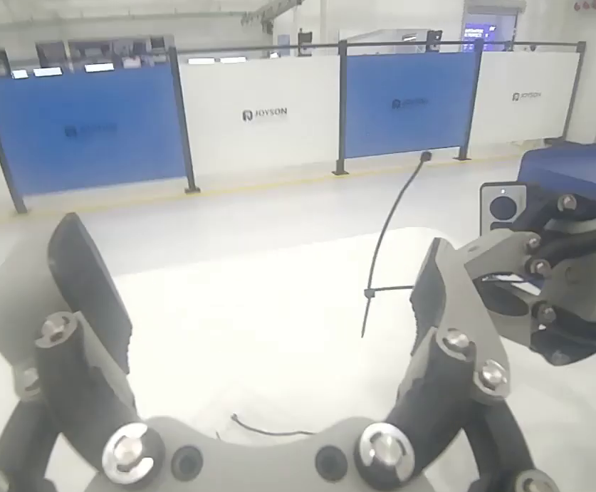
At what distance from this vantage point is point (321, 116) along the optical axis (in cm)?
324.2

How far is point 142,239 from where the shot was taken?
2.316m

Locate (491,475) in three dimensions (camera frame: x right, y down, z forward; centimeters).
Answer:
(4.1, 4.9, 7.6)

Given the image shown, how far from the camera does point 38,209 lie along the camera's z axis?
279.6 centimetres

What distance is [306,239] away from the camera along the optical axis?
7.536 feet

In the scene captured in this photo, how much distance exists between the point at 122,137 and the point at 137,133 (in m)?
0.130

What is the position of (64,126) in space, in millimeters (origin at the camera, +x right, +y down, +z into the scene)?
(-1927, -986, 2566)

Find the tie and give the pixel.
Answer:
[384, 231]

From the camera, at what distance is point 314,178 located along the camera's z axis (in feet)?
11.301

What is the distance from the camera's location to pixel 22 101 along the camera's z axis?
7.813 feet

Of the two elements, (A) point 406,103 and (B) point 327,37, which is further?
(B) point 327,37

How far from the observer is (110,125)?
2.682 m

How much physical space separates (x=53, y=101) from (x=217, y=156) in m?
1.414

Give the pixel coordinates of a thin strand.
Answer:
(266,433)

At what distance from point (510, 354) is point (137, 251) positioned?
2176 millimetres

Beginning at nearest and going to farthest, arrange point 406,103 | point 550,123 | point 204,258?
point 204,258
point 406,103
point 550,123

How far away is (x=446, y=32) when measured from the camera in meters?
4.319

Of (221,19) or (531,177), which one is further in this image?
(221,19)

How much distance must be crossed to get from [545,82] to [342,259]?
4.622 metres
